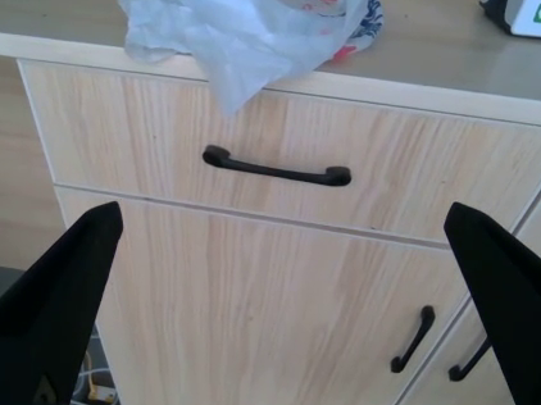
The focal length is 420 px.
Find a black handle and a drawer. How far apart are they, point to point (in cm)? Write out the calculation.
Black handle: at (335, 178), depth: about 35.4 cm
Drawer: at (130, 127), depth: about 36.4 cm
Offset across the image: about 18.1 cm
Depth offset = 36.4 - 35.4 = 1.0 cm
Distance = sqrt(offset across the image^2 + depth offset^2) = sqrt(18.1^2 + 1.0^2) = 18.1 cm
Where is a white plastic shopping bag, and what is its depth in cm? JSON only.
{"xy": [260, 37], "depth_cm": 27.4}
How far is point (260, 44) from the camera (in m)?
0.273
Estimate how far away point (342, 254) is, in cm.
42.7
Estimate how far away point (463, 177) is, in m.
0.350
